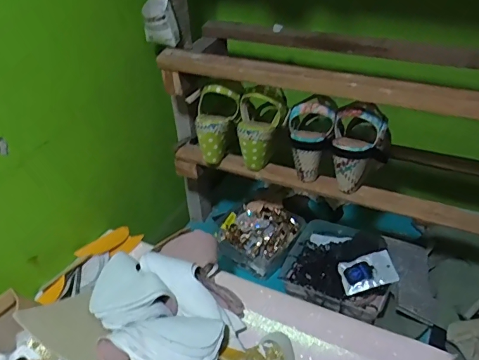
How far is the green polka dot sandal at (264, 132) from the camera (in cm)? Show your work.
Opposite edges: (266, 85), (255, 171)
True span ≈ 15.4 cm
Span in the image = √((266 − 255)² + (171 − 85)²) = 87 px
Focal length ≈ 440 px
Depth = focal length × true span / span in the image = 440 × 15.4 / 87 = 77.9 cm
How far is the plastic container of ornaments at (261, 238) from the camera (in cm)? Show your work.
Opposite edges: (278, 205), (242, 266)
True span ≈ 15.6 cm
Span in the image = √((278 − 242)² + (266 − 205)²) = 71 px
Depth = focal length × true span / span in the image = 440 × 15.6 / 71 = 96.7 cm
